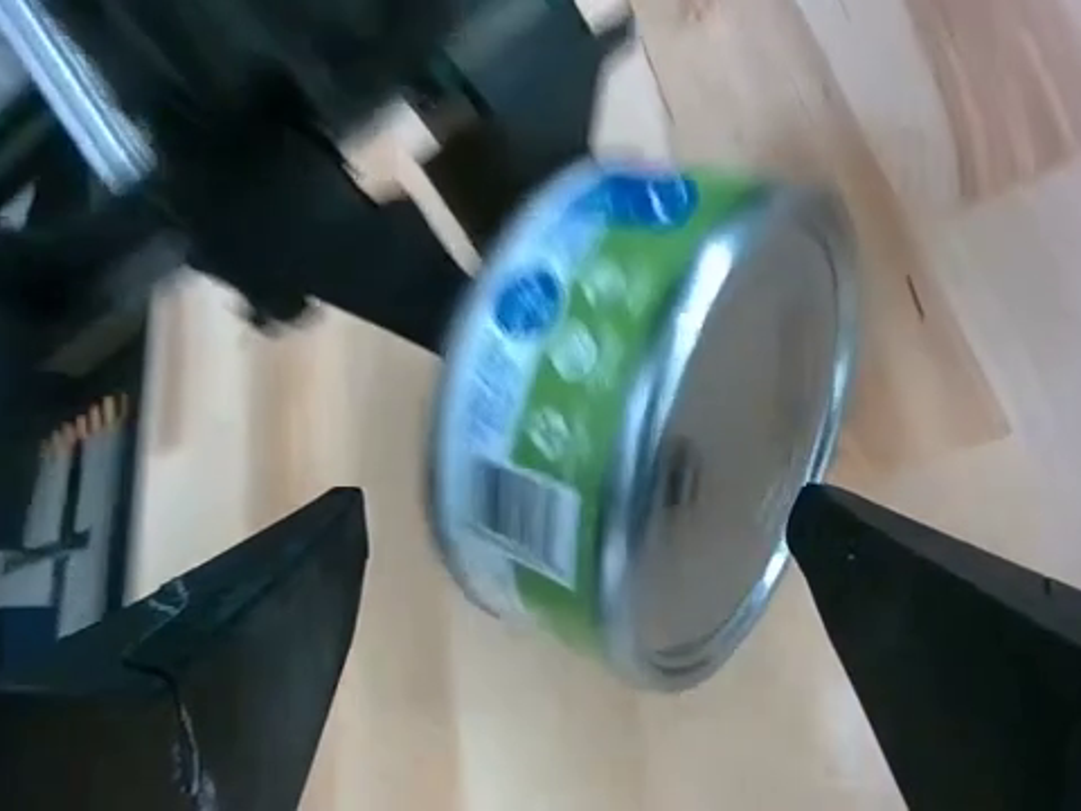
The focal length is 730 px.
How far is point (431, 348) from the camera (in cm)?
12.3
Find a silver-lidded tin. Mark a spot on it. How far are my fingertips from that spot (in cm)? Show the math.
Where the fingertips would meet: pixel (603, 524), depth ≈ 10.9 cm
Silver-lidded tin: pixel (654, 339), depth ≈ 8.7 cm
Forward = object depth − fingertip depth = 8.7 − 10.9 = -2.2 cm
Right of the fingertips ≈ 0.4 cm
Down from the fingertips ≈ -2.6 cm
Straight-line distance = √(forward² + right² + down²) = √((-2.2)² + 0.4² + (-2.6)²) = 3.4 cm
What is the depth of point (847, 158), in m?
0.170
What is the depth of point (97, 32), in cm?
9.4
